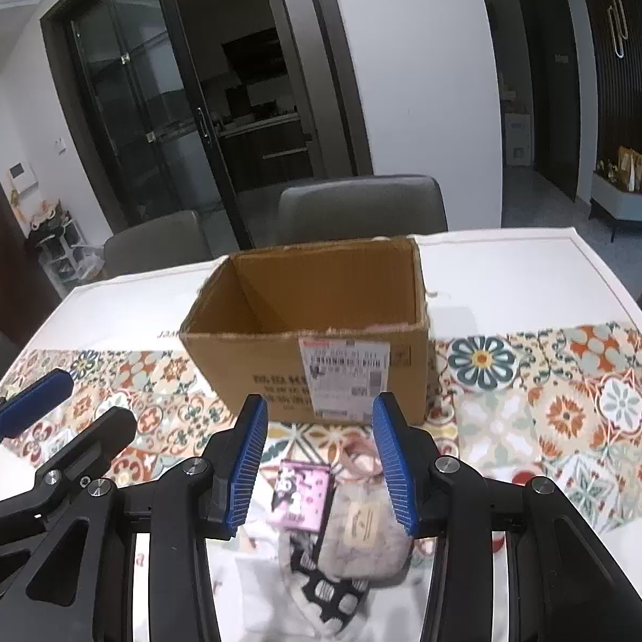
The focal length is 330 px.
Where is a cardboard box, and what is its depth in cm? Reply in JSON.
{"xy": [345, 305], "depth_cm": 41.4}
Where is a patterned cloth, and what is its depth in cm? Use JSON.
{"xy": [581, 406], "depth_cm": 28.4}
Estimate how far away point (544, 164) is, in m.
2.47
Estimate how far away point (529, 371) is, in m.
0.34
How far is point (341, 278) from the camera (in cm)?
38.8
